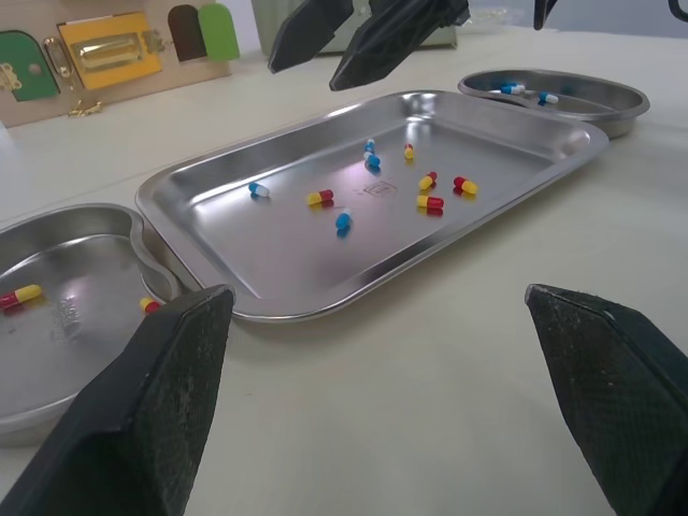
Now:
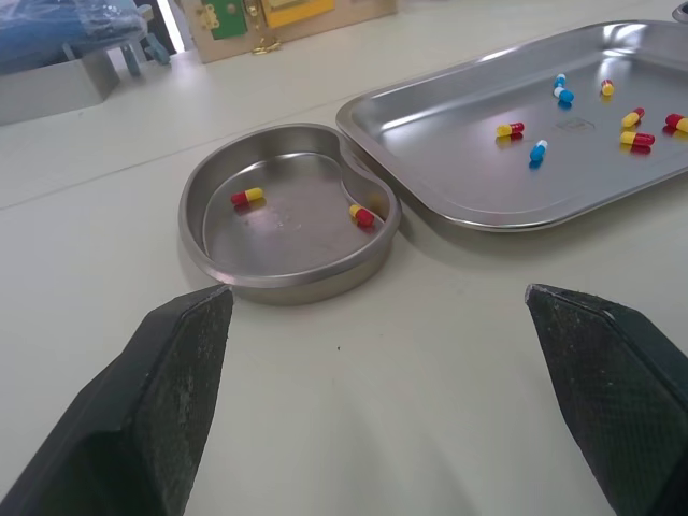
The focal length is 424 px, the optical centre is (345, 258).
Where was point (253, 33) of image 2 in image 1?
[67, 95]
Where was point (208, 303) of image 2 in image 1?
on the gripper
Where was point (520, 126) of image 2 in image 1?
[329, 193]
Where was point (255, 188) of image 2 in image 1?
[29, 286]
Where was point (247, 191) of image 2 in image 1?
[19, 291]
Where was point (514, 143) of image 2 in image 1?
[325, 210]
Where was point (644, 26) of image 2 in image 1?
[434, 95]
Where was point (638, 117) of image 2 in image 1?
[431, 180]
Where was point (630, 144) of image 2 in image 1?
[425, 207]
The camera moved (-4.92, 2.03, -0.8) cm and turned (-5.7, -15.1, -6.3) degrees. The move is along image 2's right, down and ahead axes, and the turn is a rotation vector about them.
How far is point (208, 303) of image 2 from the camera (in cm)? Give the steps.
In image 1: it moves with the camera, so can't triangulate
Estimated depth ≈ 8.7 cm
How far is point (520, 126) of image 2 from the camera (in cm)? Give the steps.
In image 1: (329, 193)
Lens distortion: small
With the camera's turn undone = (329, 193) rotated by (5.7, 15.1, 6.3) degrees = (453, 151)
Shift in x = 453 − 520 = -67 px
Pixels from centre = 453 − 345 = 108 px
Depth = (focal length × move right − pixels from centre × move ahead) ÷ shift = (424 × (-4.92) − 108 × (-0.8)) ÷ (-67) = (-2086.08 − (-86.4)) ÷ (-67) = -1999.68 ÷ (-67) = 29.8 cm
